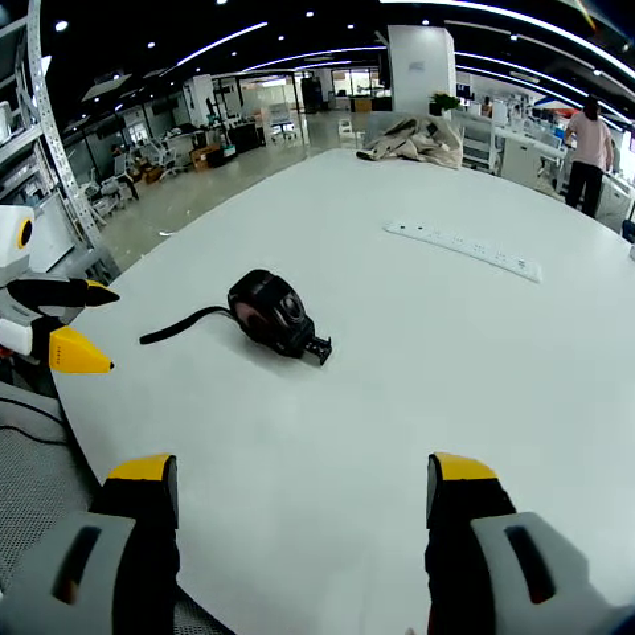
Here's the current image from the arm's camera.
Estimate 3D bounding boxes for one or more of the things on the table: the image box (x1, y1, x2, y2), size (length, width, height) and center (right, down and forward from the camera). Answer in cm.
- black tape measure: [139, 270, 332, 365]; [21.9, 5.2, 8.4]; [-9.7, 0.7, 29.8] cm

